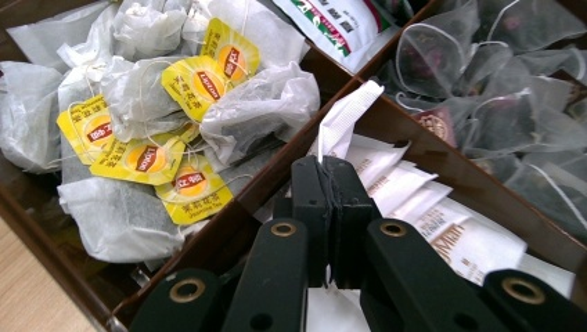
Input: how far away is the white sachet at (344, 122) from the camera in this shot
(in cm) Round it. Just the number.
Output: 11
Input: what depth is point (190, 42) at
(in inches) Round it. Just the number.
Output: 6
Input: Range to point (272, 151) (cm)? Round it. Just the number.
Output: 15
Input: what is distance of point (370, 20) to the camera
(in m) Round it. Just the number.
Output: 0.17
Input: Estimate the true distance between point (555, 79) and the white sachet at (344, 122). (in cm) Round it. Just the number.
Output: 11
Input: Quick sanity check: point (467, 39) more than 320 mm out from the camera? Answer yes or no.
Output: no
